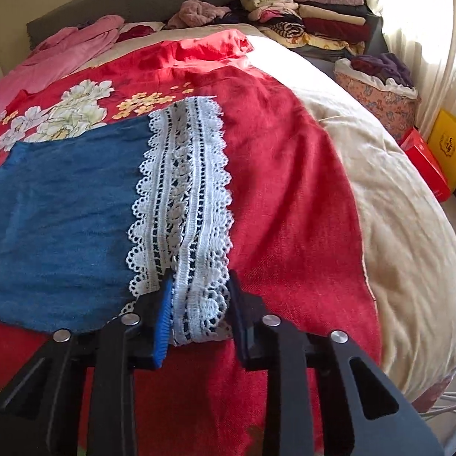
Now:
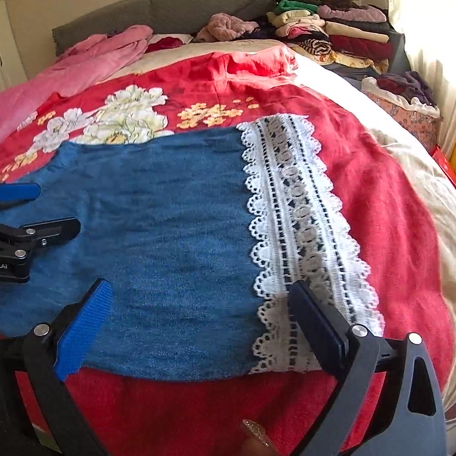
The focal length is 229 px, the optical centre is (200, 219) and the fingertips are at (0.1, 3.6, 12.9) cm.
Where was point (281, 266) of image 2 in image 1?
[151, 242]
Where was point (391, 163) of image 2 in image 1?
[313, 135]
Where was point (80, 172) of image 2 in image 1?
[25, 167]
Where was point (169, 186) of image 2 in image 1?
[82, 174]
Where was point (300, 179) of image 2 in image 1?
[188, 159]
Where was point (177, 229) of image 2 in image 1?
[78, 211]
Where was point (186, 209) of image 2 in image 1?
[89, 193]
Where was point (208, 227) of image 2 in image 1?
[101, 208]
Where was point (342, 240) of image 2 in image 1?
[212, 215]
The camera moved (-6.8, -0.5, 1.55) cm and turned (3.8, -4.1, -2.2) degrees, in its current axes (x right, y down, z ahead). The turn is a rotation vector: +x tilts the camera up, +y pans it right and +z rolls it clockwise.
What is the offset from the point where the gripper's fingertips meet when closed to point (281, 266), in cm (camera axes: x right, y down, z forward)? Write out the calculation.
Same point in image 1: (151, 242)
Lens distortion: small
Without the rotation = (151, 242) rotated by (-3.8, 4.1, 2.2) degrees = (166, 255)
Parallax in x = 166 - 281 = -115 px
Pixels from centre = 166 - 200 = -34 px
Depth = (focal length · move right - pixels from centre · move ahead) / parallax = (229 · (-6.8) - (-34) · 1.55) / (-115) = (-1557.2 - (-52.7)) / (-115) = -1504.5 / (-115) = 13.1 cm
Right of the camera ≈ 4.9 cm
Down from the camera ≈ 2.9 cm
Offset = (right, down, depth) - fingertips = (4.9, 2.9, 13.1) - (0.1, 3.6, 12.9) = (4.8, -0.7, 0.2) cm
Between the fingers? maybe
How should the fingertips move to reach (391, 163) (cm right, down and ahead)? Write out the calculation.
Same point in image 1: (313, 135)
Lens distortion: too large to triangulate
Estimated depth ≈ 16.6 cm
Right of the camera ≈ 19.3 cm
Down from the camera ≈ -5.6 cm
Offset = (right, down, depth) - fingertips = (19.3, -5.6, 16.6) - (0.1, 3.6, 12.9) = (19.2, -9.2, 3.7) cm
Between the fingers? no
